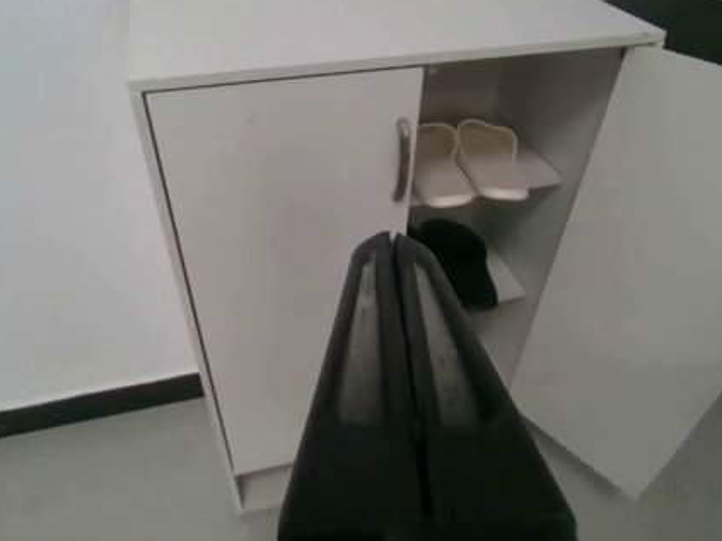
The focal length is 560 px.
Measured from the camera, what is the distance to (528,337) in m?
0.928

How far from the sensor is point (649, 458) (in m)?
0.868

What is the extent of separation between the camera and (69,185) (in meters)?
0.796

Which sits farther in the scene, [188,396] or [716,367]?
[188,396]

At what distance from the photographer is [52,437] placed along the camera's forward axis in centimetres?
107.6

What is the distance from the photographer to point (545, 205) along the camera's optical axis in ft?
2.727

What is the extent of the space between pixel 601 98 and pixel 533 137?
0.161 m

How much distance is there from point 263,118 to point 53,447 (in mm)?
894

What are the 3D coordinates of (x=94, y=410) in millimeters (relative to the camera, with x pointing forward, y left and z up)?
(1092, 526, -276)

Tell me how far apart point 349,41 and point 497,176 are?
0.303 metres

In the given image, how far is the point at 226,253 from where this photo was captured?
0.585 m

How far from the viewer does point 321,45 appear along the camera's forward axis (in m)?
0.513

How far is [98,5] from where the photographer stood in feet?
2.186

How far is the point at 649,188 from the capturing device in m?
0.674

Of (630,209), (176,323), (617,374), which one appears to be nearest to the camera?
(630,209)

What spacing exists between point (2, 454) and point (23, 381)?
0.548 ft

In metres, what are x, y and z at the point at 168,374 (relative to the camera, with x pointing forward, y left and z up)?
(1.108, 0.385, -0.207)

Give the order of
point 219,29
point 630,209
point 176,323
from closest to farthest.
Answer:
point 219,29
point 630,209
point 176,323

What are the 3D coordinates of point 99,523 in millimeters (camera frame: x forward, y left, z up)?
(979, 464, -449)

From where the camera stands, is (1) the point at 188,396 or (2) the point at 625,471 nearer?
(2) the point at 625,471

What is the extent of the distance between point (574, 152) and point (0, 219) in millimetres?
807

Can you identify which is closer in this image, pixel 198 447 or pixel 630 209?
pixel 630 209

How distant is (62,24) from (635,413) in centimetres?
94.2
